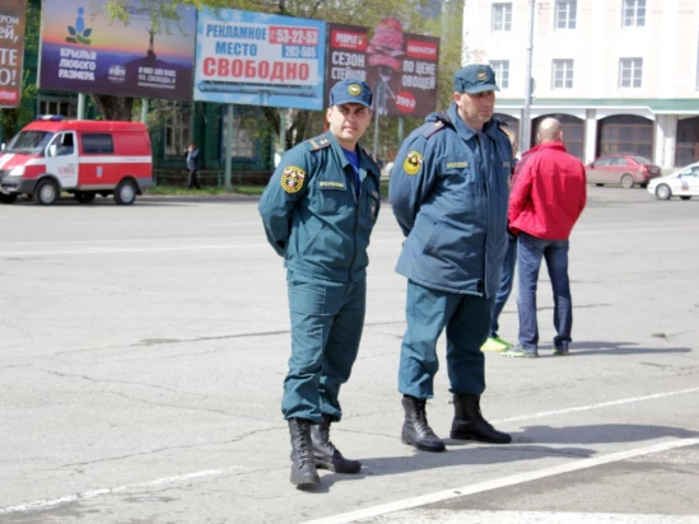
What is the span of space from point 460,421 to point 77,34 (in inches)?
1215

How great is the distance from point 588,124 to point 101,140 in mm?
46859

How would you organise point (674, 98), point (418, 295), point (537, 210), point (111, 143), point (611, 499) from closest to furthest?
point (611, 499) < point (418, 295) < point (537, 210) < point (111, 143) < point (674, 98)

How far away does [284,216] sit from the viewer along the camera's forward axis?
6.13 metres

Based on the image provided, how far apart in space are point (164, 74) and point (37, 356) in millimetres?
29802

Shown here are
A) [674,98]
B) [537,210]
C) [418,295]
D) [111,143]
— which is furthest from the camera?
[674,98]

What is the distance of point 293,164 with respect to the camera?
6106mm

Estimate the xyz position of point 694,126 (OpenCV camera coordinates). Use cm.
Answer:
(1931, -759, 7150)

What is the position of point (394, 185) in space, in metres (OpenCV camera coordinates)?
(0.24, -0.42, 6.97)

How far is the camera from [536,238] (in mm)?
10246

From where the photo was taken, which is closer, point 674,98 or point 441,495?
point 441,495

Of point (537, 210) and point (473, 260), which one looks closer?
point (473, 260)

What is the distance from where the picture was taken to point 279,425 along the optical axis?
7382mm

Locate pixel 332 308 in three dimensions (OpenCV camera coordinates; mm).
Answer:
(-80, 224, 6136)

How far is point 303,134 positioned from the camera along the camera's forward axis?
153 ft

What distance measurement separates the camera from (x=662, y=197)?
49.0 meters

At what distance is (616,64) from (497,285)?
225 feet

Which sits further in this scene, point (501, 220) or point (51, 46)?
point (51, 46)

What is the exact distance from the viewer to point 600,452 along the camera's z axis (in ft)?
22.7

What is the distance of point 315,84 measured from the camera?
1652 inches

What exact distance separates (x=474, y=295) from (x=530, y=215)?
3445mm

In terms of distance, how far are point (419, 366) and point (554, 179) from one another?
382 cm

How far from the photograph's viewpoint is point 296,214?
6.22 meters
